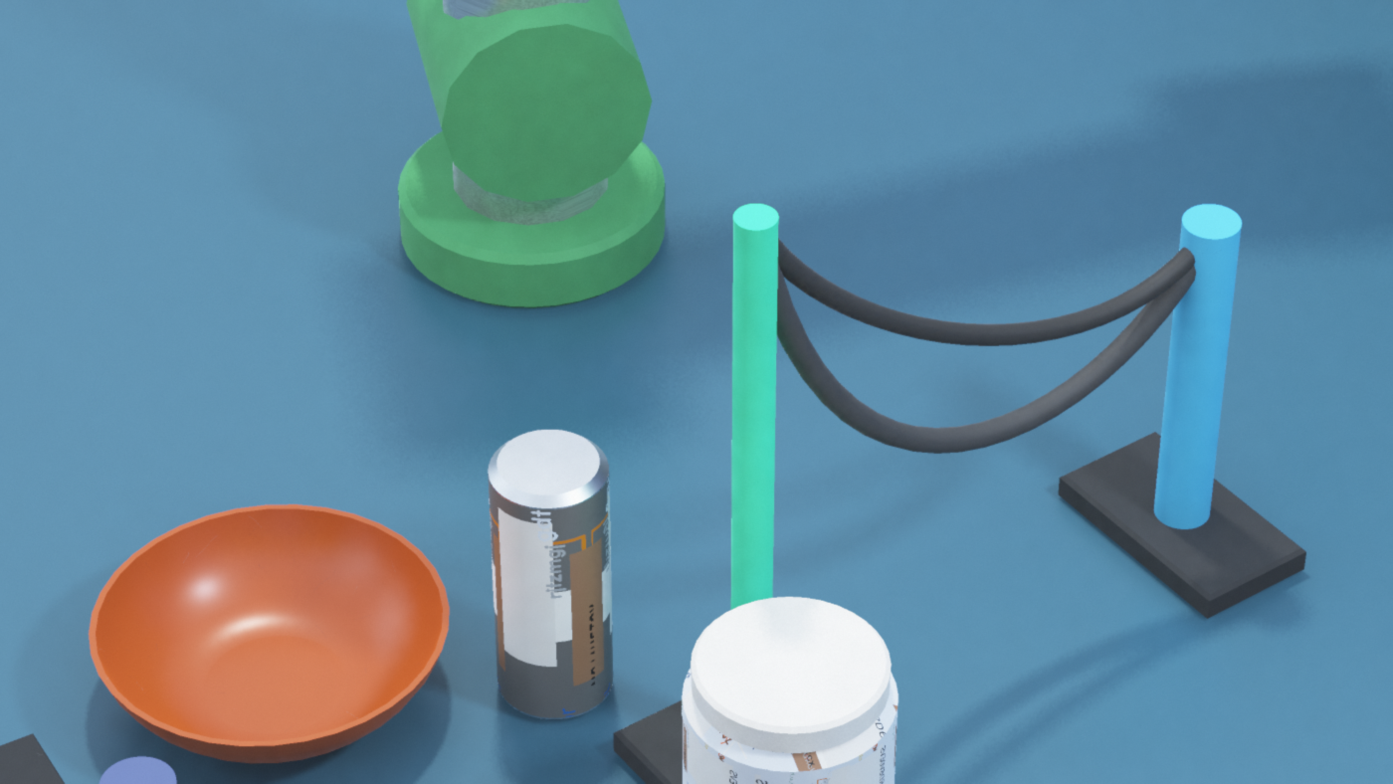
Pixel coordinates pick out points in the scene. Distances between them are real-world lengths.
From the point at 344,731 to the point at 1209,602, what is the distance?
0.411 metres

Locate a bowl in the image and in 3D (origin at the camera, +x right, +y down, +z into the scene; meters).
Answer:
[270, 632], at (-0.198, 0.112, 1.778)

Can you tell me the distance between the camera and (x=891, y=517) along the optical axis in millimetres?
1847

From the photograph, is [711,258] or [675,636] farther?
[711,258]

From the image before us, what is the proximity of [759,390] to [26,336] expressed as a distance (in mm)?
529

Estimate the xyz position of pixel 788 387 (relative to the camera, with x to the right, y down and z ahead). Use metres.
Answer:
(0.046, -0.002, 1.926)

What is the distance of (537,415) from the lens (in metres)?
1.909

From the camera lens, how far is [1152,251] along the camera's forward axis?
6.613ft

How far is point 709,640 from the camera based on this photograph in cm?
158.3

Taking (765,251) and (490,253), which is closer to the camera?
(765,251)

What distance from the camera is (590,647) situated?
5.619 feet

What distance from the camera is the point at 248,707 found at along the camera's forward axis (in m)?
1.738

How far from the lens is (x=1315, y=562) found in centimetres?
182.2

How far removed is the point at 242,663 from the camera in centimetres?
176.2

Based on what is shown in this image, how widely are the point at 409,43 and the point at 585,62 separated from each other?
29.5cm

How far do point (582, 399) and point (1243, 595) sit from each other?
35.0 cm

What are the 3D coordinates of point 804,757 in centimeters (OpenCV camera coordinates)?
(4.4, 14.9, 155.2)

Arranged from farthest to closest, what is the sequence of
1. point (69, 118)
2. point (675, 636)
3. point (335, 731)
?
1. point (69, 118)
2. point (675, 636)
3. point (335, 731)
